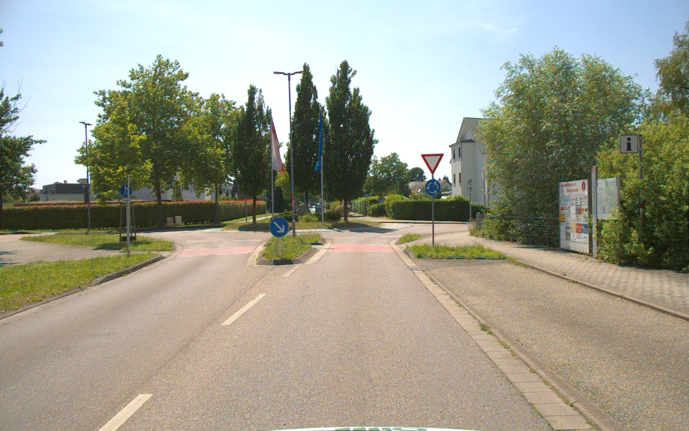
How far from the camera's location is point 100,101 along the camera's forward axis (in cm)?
5188

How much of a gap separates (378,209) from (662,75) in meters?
38.6

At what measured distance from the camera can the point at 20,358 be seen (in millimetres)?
6513

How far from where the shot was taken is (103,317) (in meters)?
9.12

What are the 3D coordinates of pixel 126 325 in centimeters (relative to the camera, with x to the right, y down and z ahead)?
(-319, 154, 827)

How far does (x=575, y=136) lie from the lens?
1969cm

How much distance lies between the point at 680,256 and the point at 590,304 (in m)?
4.88

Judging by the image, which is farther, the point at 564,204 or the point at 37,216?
the point at 37,216

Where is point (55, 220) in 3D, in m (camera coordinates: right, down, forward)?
(-30.11, 0.84, 59.13)

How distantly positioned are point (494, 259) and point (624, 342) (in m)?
10.3

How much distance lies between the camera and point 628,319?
782cm

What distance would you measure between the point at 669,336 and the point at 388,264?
34.3 ft

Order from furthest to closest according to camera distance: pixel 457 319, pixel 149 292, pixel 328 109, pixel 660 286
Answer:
1. pixel 328 109
2. pixel 149 292
3. pixel 660 286
4. pixel 457 319

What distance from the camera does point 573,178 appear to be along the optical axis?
66.4 ft

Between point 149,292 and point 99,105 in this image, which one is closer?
point 149,292

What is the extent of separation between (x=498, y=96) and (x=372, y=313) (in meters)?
15.0

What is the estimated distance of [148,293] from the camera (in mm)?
11570

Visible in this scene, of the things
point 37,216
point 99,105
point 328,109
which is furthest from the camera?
point 37,216

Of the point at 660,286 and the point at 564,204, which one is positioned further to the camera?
the point at 564,204

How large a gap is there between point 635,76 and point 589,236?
696 cm

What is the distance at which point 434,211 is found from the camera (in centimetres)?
5882

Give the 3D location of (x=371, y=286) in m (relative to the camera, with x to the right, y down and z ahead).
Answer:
(0.44, 1.46, 11.93)

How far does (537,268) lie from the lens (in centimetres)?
1424
